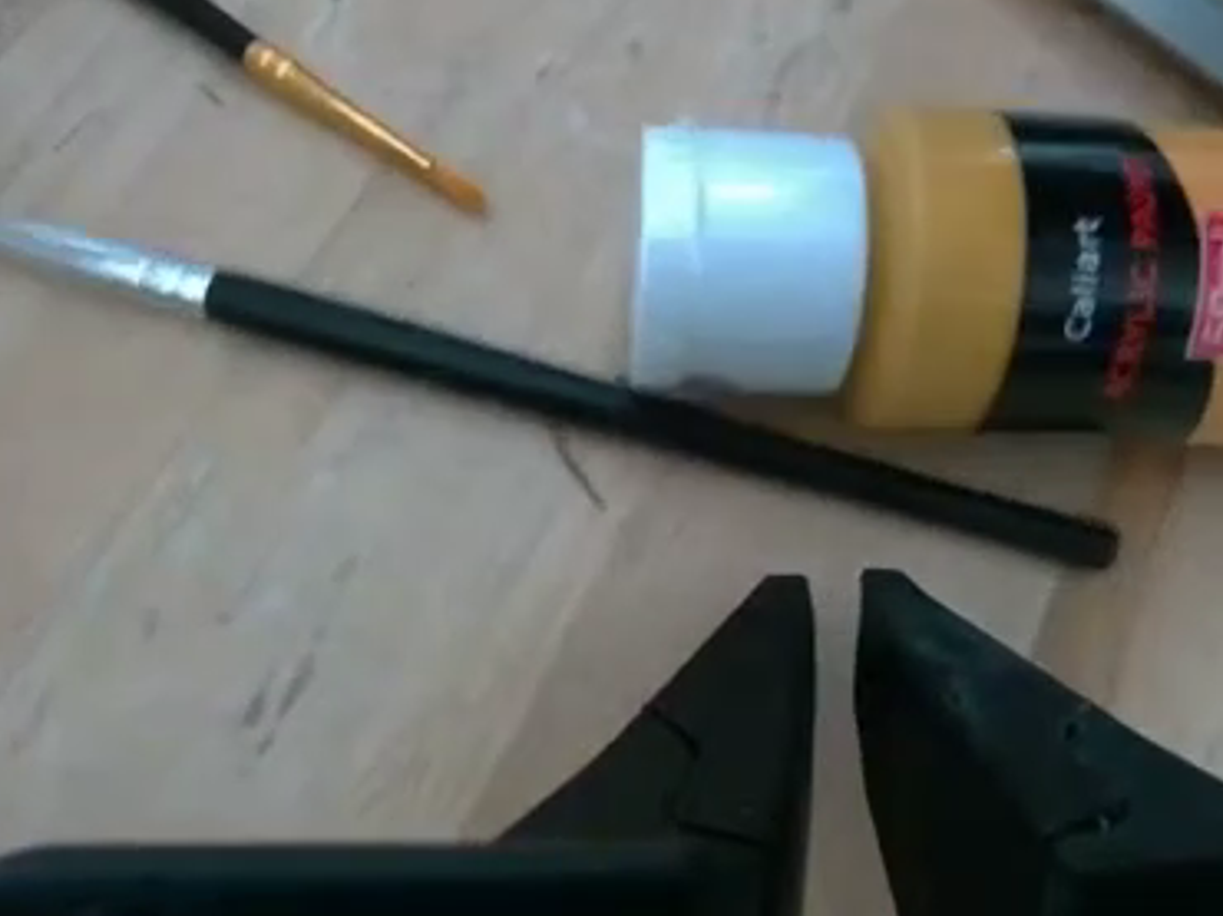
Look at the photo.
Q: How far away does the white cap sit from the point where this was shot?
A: 10.2cm
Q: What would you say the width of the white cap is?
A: 2.2cm
